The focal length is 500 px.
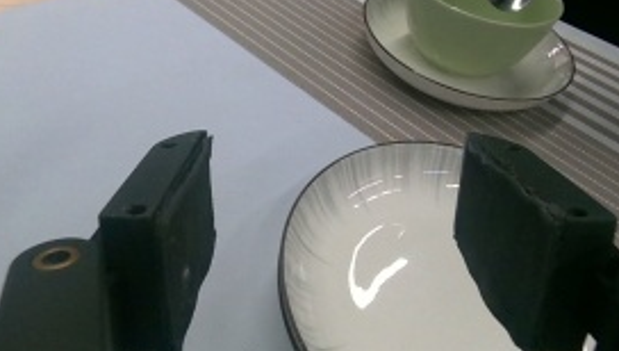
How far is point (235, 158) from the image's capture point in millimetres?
319

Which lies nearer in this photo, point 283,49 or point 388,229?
point 388,229

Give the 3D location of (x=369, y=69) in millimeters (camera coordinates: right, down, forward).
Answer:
(50, -88, 410)

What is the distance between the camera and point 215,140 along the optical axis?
12.87 inches

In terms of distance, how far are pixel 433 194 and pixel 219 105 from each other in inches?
6.34

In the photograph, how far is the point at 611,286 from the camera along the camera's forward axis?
74 mm

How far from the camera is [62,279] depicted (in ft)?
0.22

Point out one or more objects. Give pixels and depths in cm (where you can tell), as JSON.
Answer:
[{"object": "green bowl", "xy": [467, 12]}, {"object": "white saucer", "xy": [506, 87]}, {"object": "white dark-rimmed plate", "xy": [426, 304], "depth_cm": 25.4}]

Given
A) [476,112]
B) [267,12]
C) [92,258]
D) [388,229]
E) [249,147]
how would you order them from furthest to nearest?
[267,12]
[476,112]
[249,147]
[388,229]
[92,258]

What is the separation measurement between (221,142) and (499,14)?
10.77 inches

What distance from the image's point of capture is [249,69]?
386 millimetres

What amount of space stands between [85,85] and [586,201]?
1.118 feet

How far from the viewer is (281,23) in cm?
43.8

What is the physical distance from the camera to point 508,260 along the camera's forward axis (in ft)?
0.29

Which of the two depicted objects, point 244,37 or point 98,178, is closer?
point 98,178

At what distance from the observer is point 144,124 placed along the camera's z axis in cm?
32.7

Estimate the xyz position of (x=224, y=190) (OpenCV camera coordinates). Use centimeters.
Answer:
(-5.2, 0.9, 29.9)

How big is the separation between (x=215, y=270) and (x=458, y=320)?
5.05 inches
